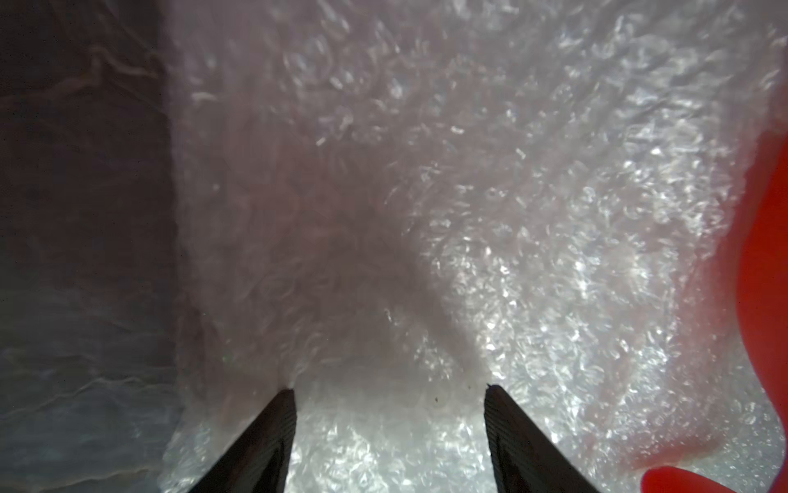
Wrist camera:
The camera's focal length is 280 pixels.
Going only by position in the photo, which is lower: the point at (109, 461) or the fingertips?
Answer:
The point at (109, 461).
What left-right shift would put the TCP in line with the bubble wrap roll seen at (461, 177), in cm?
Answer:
2.2 centimetres right.
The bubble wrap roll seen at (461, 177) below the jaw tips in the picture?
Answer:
No.
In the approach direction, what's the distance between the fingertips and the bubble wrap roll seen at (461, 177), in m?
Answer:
0.025 metres.
